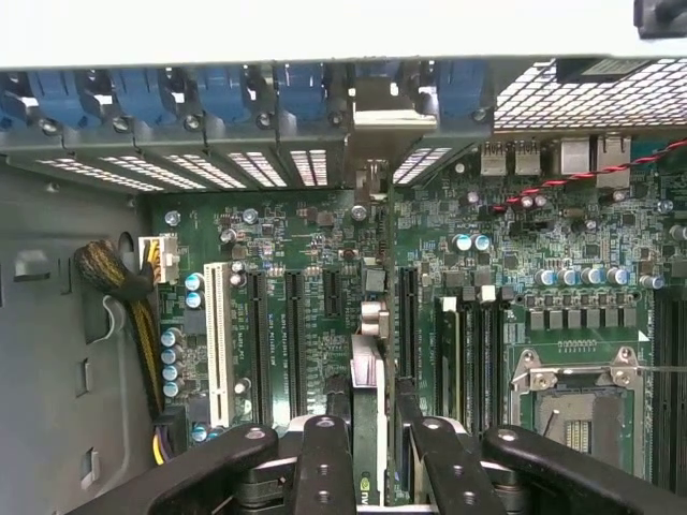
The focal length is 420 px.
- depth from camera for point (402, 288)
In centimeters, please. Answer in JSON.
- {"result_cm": 22.9}
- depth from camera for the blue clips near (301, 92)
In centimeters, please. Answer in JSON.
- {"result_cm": 10.8}
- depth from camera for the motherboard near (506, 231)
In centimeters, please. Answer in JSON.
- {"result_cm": 23.2}
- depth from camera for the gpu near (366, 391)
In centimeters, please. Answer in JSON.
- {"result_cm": 13.6}
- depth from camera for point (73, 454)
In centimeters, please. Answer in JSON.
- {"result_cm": 16.5}
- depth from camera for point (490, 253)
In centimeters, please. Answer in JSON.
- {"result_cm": 23.2}
